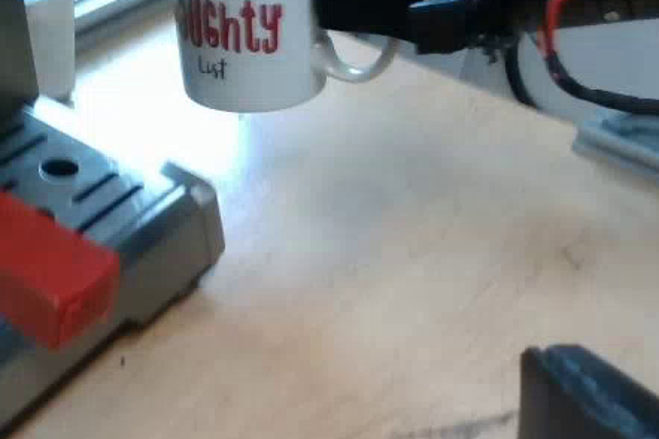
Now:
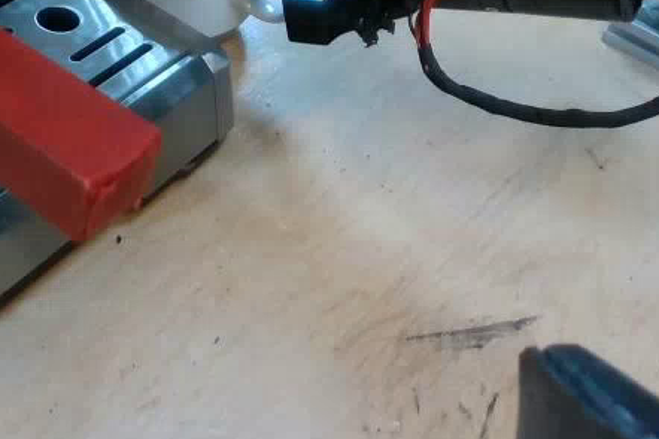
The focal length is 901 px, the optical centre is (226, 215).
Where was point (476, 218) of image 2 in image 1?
[459, 321]
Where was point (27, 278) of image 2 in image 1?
[38, 403]
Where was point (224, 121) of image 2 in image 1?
[215, 246]
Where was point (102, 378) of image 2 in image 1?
out of view
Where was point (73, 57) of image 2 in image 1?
[74, 199]
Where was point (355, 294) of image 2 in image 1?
[346, 399]
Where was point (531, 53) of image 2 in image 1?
[504, 164]
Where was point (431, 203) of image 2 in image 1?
[415, 309]
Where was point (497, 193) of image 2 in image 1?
[478, 296]
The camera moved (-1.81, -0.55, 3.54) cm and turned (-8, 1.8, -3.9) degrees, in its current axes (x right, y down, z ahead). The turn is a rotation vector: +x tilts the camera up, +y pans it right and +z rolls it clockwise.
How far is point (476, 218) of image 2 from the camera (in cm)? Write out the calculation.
Match in image 1: (459, 321)
Lens distortion: small
With the camera's turn undone = (459, 321) rotated by (8, -1.8, 3.9) degrees = (424, 209)
Parallax in x = 424 - 476 = -52 px
Pixels from centre = 424 - 226 = 198 px
Depth = (focal length * move right - pixels from centre * move ahead) / parallax = (901 * (-1.81) - 198 * 3.54) / (-52) = (-1630.81 - 700.92) / (-52) = -2331.73 / (-52) = 44.8 cm
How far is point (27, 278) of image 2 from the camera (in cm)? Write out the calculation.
Match in image 1: (38, 403)
Lens distortion: small
With the camera's turn undone = (38, 403) rotated by (8, -1.8, 3.9) degrees = (4, 262)
Parallax in x = 4 - 27 = -23 px
Pixels from centre = 4 - 226 = -222 px
Depth = (focal length * move right - pixels from centre * move ahead) / parallax = (901 * (-1.81) - (-222) * 3.54) / (-23) = (-1630.81 - (-785.88)) / (-23) = -844.93 / (-23) = 36.7 cm
